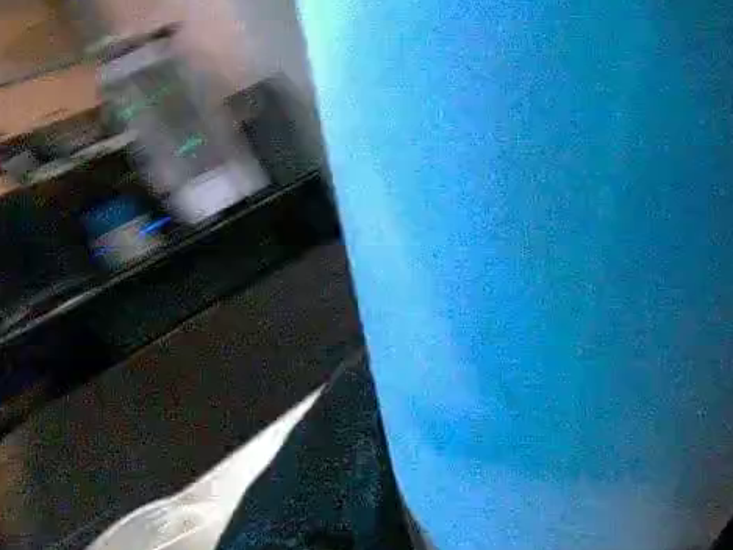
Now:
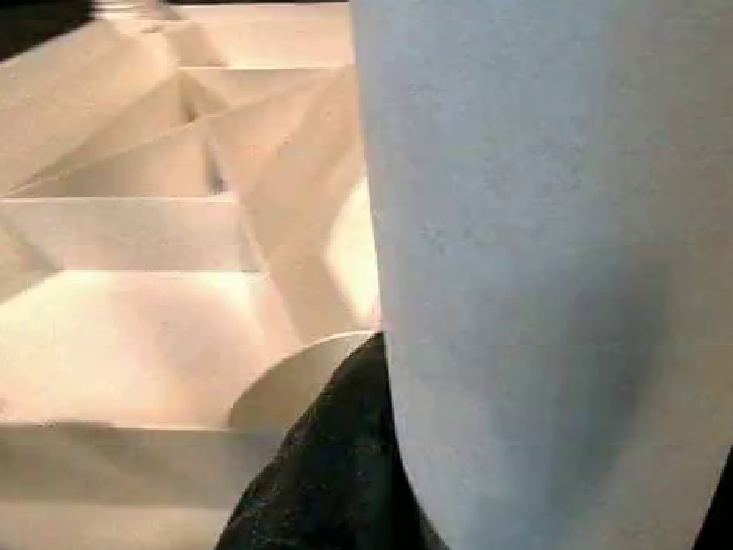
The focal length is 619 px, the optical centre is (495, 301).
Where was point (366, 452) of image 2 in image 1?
on the gripper
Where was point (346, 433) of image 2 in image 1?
on the gripper
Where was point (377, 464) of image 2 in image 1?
on the gripper
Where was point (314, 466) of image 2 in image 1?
on the gripper
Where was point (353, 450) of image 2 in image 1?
on the gripper
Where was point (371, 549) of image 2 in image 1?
on the gripper
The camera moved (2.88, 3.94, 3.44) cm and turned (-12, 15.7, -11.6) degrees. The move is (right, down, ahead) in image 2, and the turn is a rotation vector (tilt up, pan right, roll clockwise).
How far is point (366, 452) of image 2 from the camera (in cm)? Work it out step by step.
Same point in image 1: it moves with the camera, so can't triangulate
Depth ≈ 7.1 cm
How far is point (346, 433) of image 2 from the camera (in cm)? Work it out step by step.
Same point in image 1: it moves with the camera, so can't triangulate
Depth ≈ 7.3 cm
